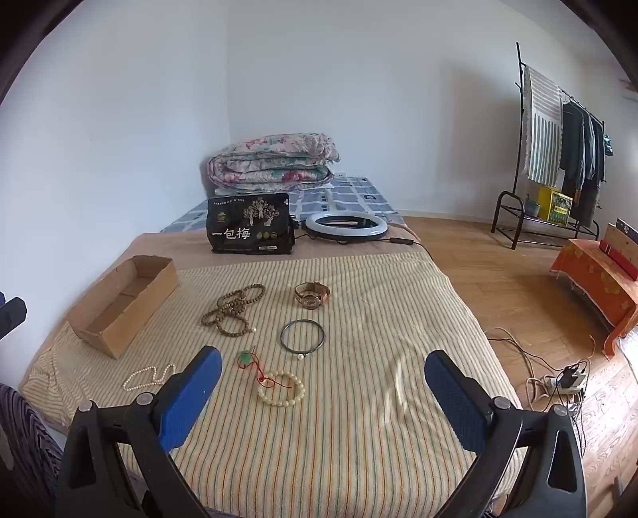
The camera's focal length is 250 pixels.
[request] Planning a pinch grasp on the black snack bag: how wide is it?
[reply] About 15.6 centimeters, judging by the image.
[request] Give an estimate of the distance between the wristwatch at pixel (x=312, y=296) and the black snack bag at pixel (x=251, y=229).
[reply] Around 28.8 centimeters.
[request] What's the z-distance of the wristwatch from the camera?
[reply] Maybe 42.8 centimeters.
[request] How far does the camera sit from the black snack bag?
[reply] It's about 60.7 centimeters away.
